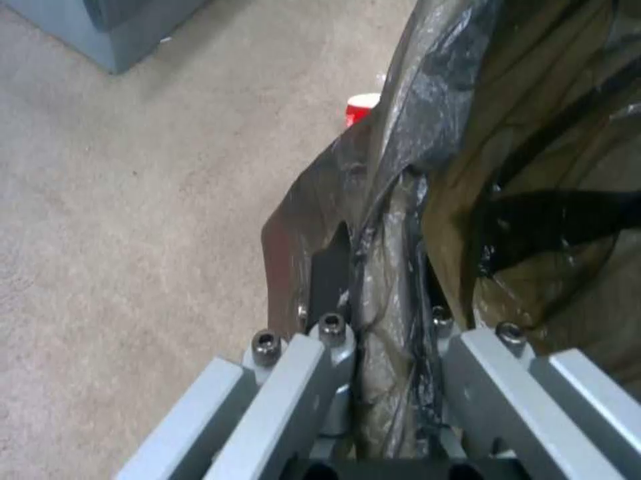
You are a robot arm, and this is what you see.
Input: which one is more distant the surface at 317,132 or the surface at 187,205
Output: The surface at 317,132, it's more distant.
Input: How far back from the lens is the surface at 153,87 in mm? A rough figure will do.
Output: That's 583 mm.
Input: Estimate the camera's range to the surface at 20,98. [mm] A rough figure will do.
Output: The surface at 20,98 sits about 502 mm away.
